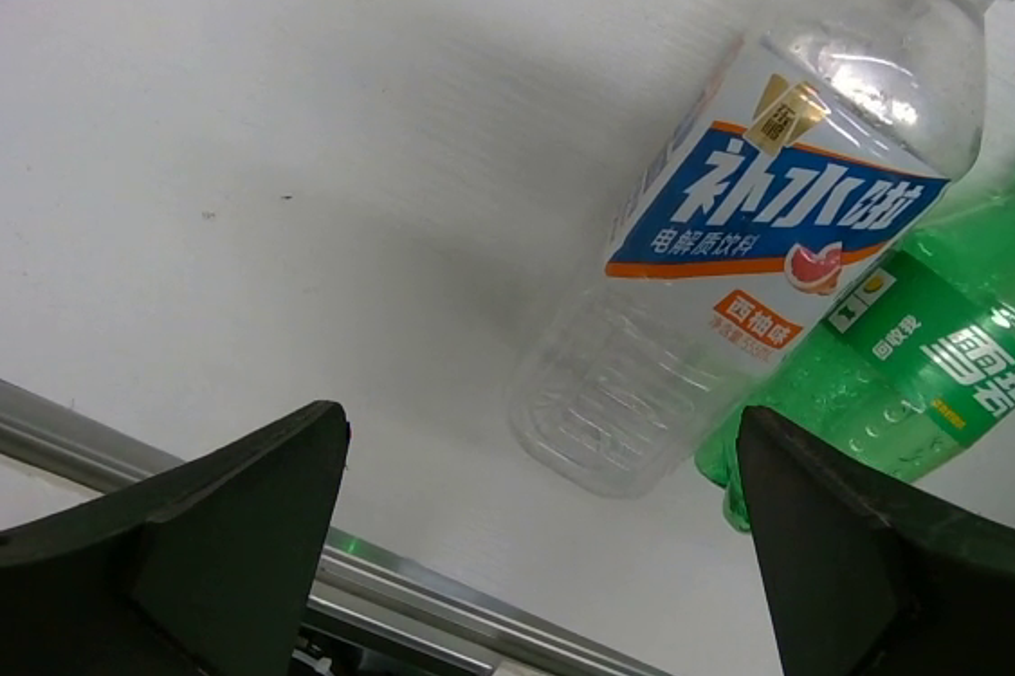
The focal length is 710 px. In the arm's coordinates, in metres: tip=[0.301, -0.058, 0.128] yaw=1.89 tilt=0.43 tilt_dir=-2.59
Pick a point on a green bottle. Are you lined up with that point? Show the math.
Green bottle: at (929, 352)
Where the gripper would land: (571, 293)
Gap right in the image: about 0.102 m
Gap up in the image: about -0.010 m
Image right, in the arm's axes = (cos(yaw), sin(yaw)) = (cos(1.89), sin(1.89)) = (-0.314, 0.949)
Image up, in the arm's axes = (-sin(yaw), cos(yaw)) = (-0.949, -0.314)
Move = gap right * image right + gap up * image up = 0.102 * (-0.314, 0.949) + (-0.010) * (-0.949, -0.314) = (-0.023, 0.100) m
Goal = tip + move = (0.301, -0.058) + (-0.023, 0.100) = (0.278, 0.042) m
Length of the move = sqrt((-0.023)^2 + 0.100^2) = 0.103 m
Lined up (within 0.02 m)? 0.103 >= 0.02, so no
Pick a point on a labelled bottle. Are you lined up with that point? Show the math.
Labelled bottle: at (794, 208)
Where the gripper would land: (571, 293)
Gap right in the image: about 0.057 m
Gap up in the image: about 0.032 m
Image right, in the arm's axes = (cos(yaw), sin(yaw)) = (cos(1.89), sin(1.89)) = (-0.314, 0.949)
Image up, in the arm's axes = (-sin(yaw), cos(yaw)) = (-0.949, -0.314)
Move = gap right * image right + gap up * image up = 0.057 * (-0.314, 0.949) + 0.032 * (-0.949, -0.314) = (-0.048, 0.044) m
Goal = tip + move = (0.301, -0.058) + (-0.048, 0.044) = (0.253, -0.014) m
Length of the move = sqrt((-0.048)^2 + 0.044^2) = 0.065 m
Lined up (within 0.02 m)? 0.065 >= 0.02, so no
